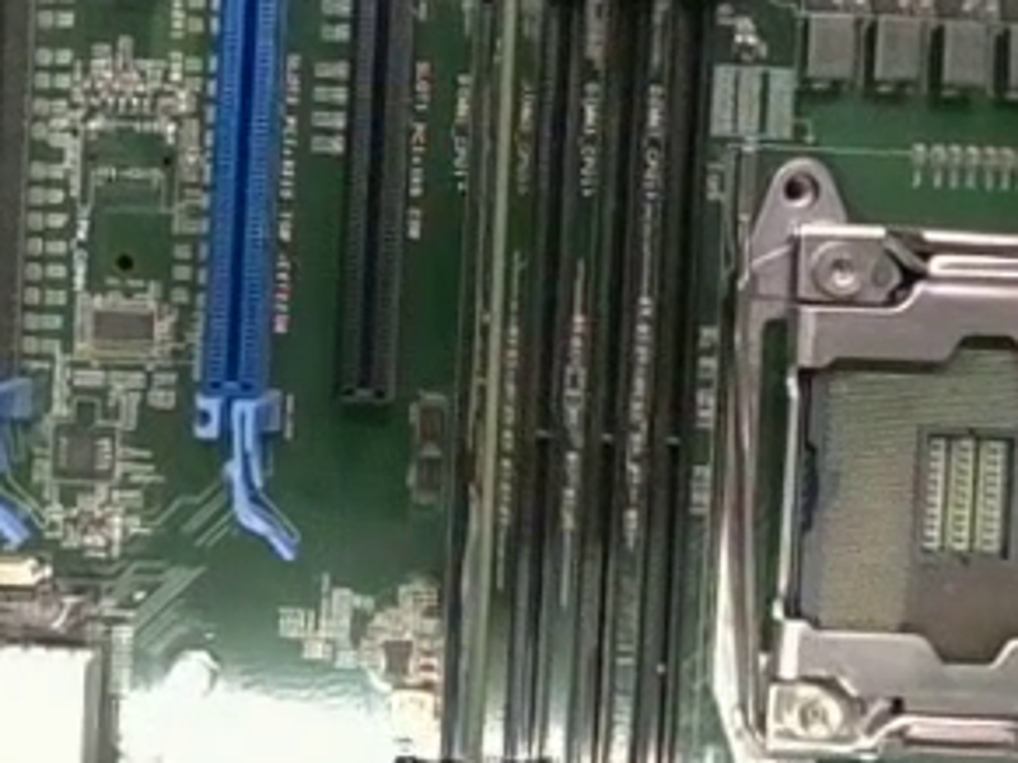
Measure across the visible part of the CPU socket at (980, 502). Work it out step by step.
Physical size ≈ 8.2 cm
Endpoints: (968, 760), (994, 236)
Apparent size = √((994 − 968)² + (760 − 236)²) = 525 px
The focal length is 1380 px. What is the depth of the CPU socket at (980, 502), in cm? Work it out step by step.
Depth = focal length × physical size ÷ apparent size = 1380 × 8.2 ÷ 525 = 21.6 cm
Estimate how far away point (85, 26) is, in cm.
22.2
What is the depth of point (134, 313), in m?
0.221
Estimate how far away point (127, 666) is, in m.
0.221
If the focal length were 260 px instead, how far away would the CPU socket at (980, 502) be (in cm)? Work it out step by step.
Depth = focal length × physical size ÷ apparent size = 260 × 8.2 ÷ 525 = 4.1 cm
